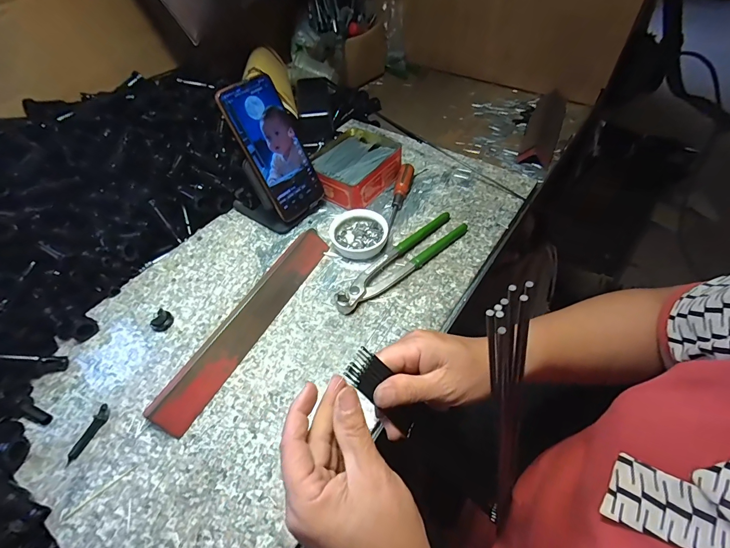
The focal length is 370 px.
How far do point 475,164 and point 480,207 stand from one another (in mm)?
103

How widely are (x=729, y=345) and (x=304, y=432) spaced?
0.917ft

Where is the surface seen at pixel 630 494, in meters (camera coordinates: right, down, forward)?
(0.166, 0.138, 0.231)

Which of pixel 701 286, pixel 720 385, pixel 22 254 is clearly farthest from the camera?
pixel 22 254

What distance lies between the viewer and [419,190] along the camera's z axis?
54.5 cm

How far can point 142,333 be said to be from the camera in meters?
0.420

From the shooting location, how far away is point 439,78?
2.686 feet

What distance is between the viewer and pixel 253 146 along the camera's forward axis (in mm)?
443

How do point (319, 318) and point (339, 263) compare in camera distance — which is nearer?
point (319, 318)

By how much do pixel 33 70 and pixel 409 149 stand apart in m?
0.542

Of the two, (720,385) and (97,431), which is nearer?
(720,385)

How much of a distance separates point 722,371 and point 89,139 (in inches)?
26.37

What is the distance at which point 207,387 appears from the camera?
1.203 ft

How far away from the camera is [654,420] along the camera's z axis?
0.242 m

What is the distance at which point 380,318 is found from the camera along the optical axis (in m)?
0.411

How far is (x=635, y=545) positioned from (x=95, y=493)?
40.2 centimetres

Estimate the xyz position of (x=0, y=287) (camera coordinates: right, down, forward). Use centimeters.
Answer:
(-38.8, 1.4, 39.9)

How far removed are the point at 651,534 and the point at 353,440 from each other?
0.582ft

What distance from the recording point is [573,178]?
1505mm

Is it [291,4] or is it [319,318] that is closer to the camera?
[319,318]

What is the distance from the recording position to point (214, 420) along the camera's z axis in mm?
352

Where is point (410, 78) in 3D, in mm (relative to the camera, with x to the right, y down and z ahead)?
(108, -461, 854)

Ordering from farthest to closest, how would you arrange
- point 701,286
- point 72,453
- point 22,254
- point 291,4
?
point 291,4 > point 22,254 > point 72,453 > point 701,286
